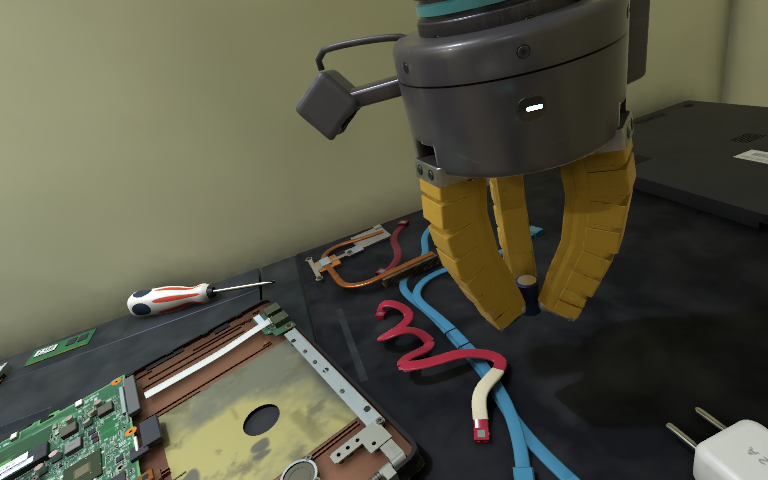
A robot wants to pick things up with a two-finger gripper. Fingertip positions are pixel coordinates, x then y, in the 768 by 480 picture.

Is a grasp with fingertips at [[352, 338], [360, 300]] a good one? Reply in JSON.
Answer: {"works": false, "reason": "misses"}

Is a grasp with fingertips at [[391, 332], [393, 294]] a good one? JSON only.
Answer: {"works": true}

